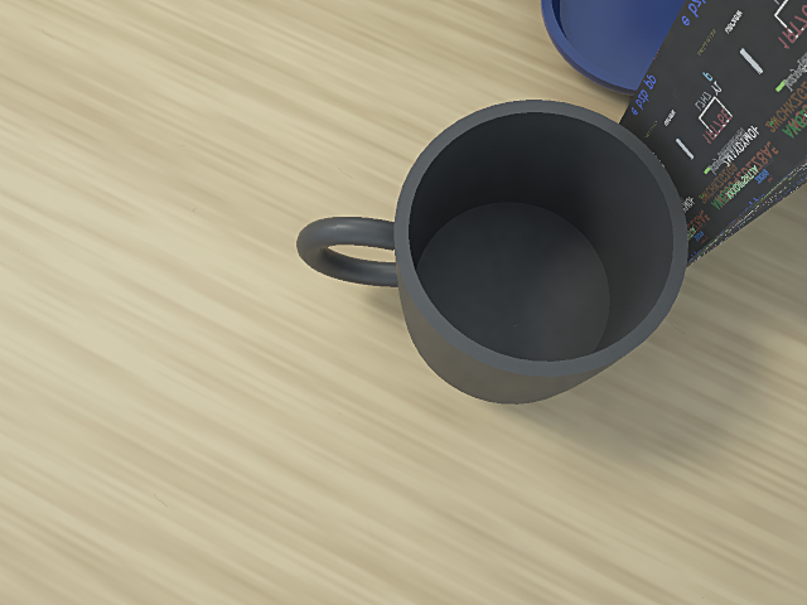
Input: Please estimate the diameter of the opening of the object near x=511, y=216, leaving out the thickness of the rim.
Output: 8.5 centimeters
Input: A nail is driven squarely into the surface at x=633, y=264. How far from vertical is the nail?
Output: 88 degrees
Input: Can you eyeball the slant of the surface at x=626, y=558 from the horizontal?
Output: 0 degrees
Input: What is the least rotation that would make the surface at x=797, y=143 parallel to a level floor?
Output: 90 degrees
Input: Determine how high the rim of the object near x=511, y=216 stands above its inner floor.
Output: 7.4 centimeters
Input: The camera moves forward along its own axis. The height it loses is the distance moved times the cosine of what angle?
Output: 15 degrees
